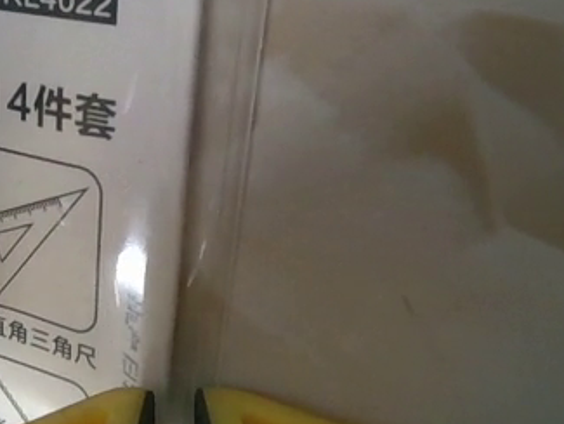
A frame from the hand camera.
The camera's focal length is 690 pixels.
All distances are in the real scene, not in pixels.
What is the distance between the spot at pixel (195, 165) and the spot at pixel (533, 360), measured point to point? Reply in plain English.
Measured point to point, the spot at pixel (195, 165) and the spot at pixel (533, 360) are 42 mm apart.

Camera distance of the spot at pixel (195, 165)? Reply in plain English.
From the lens, the spot at pixel (195, 165) is about 83 mm away.

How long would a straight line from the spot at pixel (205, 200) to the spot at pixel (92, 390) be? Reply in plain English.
As the crow flies, the spot at pixel (205, 200) to the spot at pixel (92, 390) is 34 mm.

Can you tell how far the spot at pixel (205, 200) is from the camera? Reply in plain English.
From the viewpoint of this photo, the spot at pixel (205, 200) is 84 mm away.

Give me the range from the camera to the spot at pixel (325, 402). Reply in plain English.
The spot at pixel (325, 402) has a depth from the camera of 87 mm.

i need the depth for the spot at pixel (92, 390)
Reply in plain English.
The camera is separated from the spot at pixel (92, 390) by 96 mm.

